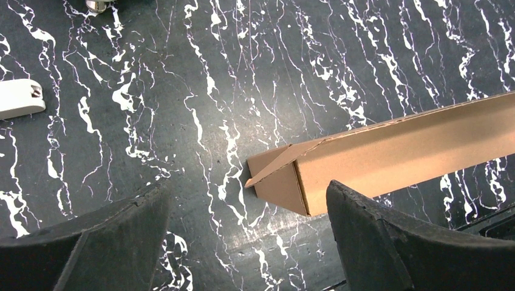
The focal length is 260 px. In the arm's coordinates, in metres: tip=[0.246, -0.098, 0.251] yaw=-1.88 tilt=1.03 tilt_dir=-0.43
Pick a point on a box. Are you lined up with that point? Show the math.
Box: at (383, 157)
Where the gripper would land if it went straight down: (217, 183)
Offset right in the picture ≈ 0.130 m
Offset up in the picture ≈ 0.021 m
Picture right, in the arm's axes = (cos(yaw), sin(yaw)) = (cos(-1.88), sin(-1.88)) = (-0.304, -0.953)
Picture up, in the arm's axes = (-sin(yaw), cos(yaw)) = (0.953, -0.304)
Move = offset right × picture right + offset up × picture up = 0.130 × (-0.304, -0.953) + 0.021 × (0.953, -0.304) = (-0.020, -0.130) m
New position = tip + move = (0.246, -0.098) + (-0.020, -0.130) = (0.226, -0.228) m
Distance to move = √((-0.020)² + (-0.130)²) = 0.132 m
Lined up (within 0.02 m)? 0.132 ≥ 0.02, so no
